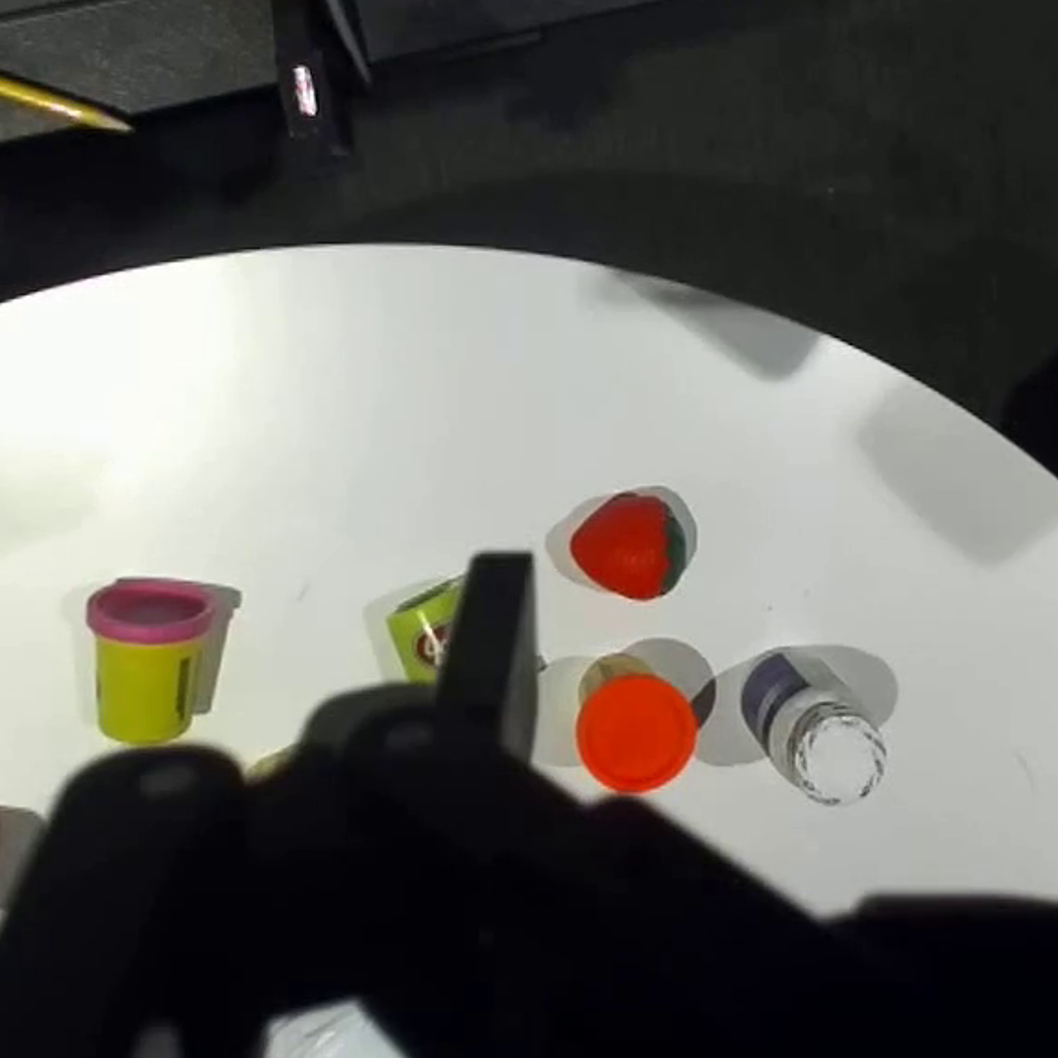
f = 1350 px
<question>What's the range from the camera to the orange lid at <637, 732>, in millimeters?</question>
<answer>About 565 millimeters.</answer>
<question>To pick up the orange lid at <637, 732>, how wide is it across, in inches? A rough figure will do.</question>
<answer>About 2 inches.</answer>
